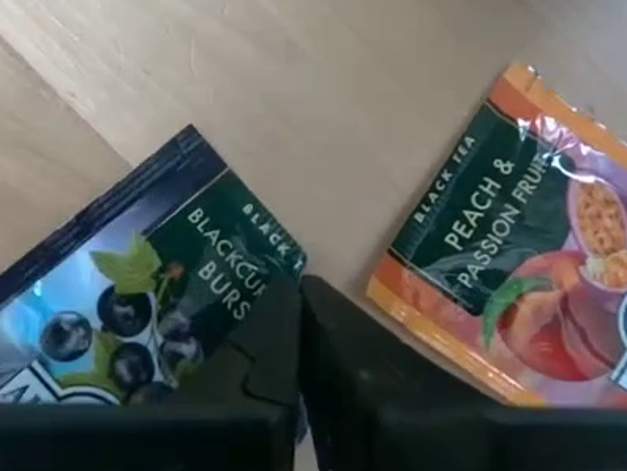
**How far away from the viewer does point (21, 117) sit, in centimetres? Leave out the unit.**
10.1

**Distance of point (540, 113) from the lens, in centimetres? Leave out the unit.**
12.2

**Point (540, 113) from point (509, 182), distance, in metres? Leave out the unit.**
0.019

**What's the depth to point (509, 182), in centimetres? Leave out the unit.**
11.8

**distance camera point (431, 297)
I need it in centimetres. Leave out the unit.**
11.3

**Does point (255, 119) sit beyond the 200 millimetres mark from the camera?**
No.

